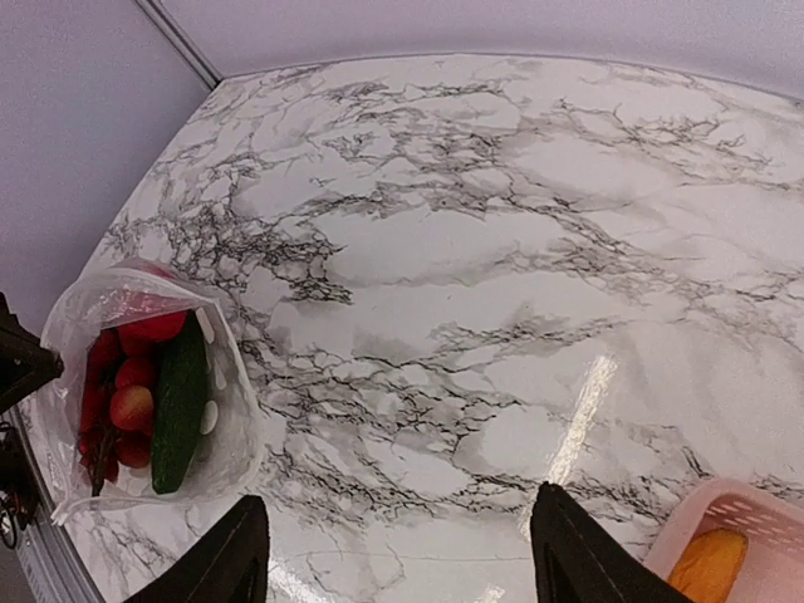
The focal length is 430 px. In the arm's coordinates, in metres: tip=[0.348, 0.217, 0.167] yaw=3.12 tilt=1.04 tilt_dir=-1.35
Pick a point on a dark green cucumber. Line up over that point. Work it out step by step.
Dark green cucumber: pixel (180, 402)
Going straight down, the gripper lands at: (499, 521)
Offset right in the picture ~ -0.237 m
Offset up in the picture ~ 0.089 m
Picture right, in the arm's axes = (cos(yaw), sin(yaw)) = (cos(3.12), sin(3.12)) = (-1.000, 0.022)
Picture up, in the arm's axes = (-sin(yaw), cos(yaw)) = (-0.022, -1.000)
Move = offset right * picture right + offset up * picture up = -0.237 * (-1.000, 0.022) + 0.089 * (-0.022, -1.000) = (0.235, -0.094) m
Target = tip + move = (0.348, 0.217) + (0.235, -0.094) = (0.583, 0.123) m
Distance to move = sqrt(0.235**2 + (-0.094)**2) = 0.253 m
Already lined up (within 0.02 m)? 0.253 >= 0.02, so no
